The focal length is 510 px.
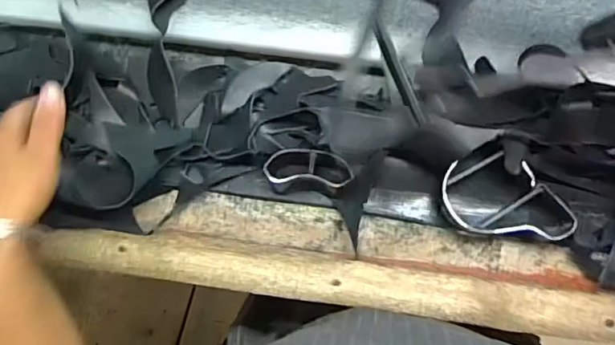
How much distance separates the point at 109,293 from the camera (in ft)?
4.601

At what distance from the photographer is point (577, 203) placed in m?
0.471

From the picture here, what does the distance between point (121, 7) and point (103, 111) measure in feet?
0.340

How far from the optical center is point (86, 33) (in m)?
0.506

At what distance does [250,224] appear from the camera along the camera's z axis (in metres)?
0.505

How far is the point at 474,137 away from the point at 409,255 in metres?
0.127

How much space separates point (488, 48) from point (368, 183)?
16.5cm

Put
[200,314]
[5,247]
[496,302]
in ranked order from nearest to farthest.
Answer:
[5,247] → [496,302] → [200,314]

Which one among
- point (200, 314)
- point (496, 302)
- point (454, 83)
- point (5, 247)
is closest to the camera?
point (454, 83)

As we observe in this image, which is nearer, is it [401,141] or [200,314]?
[401,141]

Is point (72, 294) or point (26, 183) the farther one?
point (72, 294)

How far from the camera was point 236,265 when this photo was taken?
0.473 metres

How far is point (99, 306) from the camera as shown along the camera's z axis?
1389 mm

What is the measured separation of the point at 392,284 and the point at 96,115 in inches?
13.02

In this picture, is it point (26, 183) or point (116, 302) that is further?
point (116, 302)

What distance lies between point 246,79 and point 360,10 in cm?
12.9

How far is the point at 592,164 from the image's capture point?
47.9 centimetres

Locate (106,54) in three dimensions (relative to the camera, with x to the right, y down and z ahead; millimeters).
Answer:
(-208, -122, 531)

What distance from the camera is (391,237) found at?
1.623 feet

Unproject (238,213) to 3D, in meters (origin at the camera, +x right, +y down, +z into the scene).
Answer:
(-0.068, 0.041, 0.508)

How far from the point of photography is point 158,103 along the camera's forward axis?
0.521 metres

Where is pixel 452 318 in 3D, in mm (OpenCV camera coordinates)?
(126, 127, 446)

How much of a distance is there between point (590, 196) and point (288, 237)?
28.4 cm
